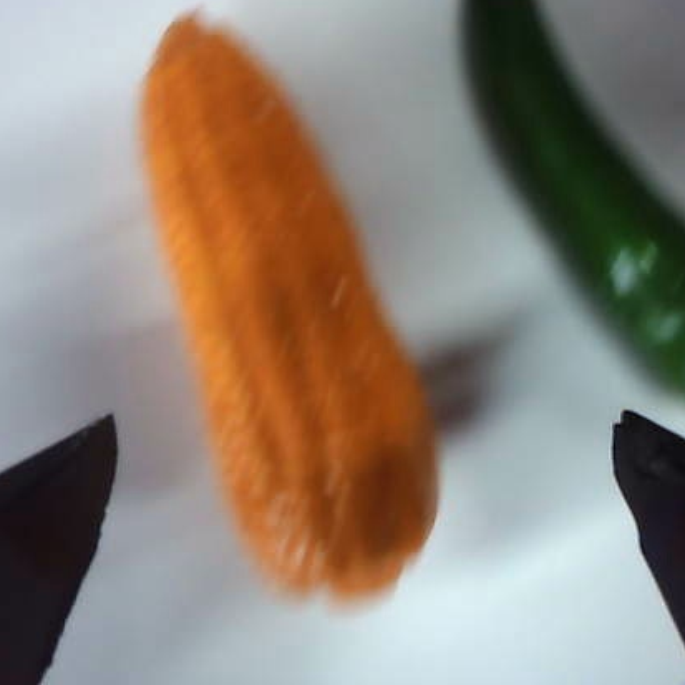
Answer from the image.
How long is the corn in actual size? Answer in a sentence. That's around 5.2 inches.
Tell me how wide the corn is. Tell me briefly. The corn: about 1.7 inches.
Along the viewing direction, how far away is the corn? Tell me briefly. 5.9 inches.
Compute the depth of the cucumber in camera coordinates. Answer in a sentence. It's about 7.2 inches away.
